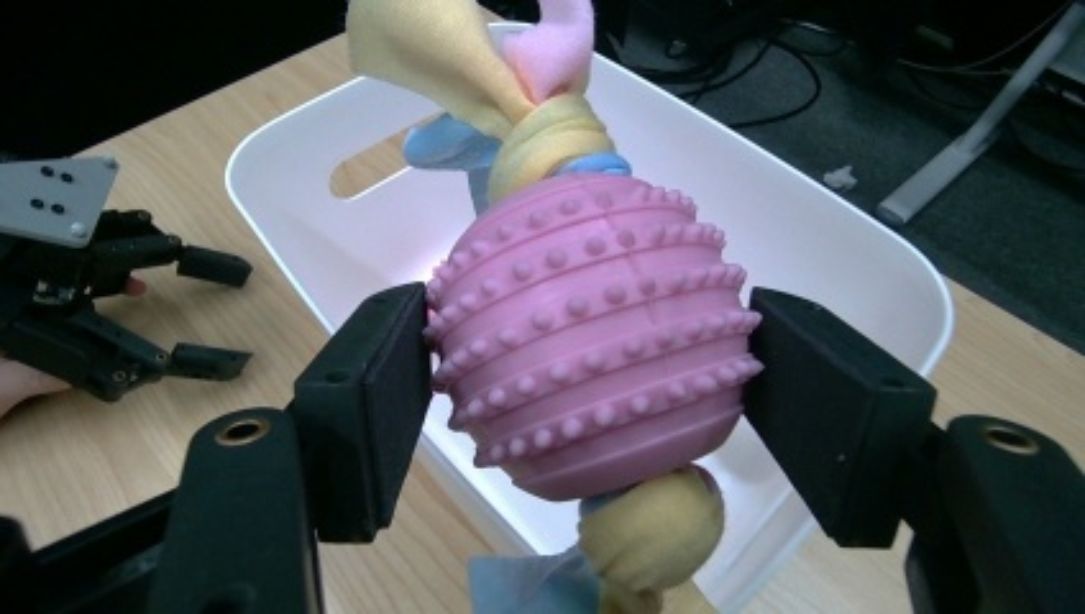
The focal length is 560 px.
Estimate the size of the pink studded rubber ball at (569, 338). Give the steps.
Real size ≈ 5.3 cm
Opposite edges: (436, 387), (744, 275)
Apparent size = √((744 − 436)² + (387 − 275)²) = 328 px
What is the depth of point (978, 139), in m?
1.358
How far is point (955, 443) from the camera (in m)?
0.064
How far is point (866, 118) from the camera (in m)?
1.524
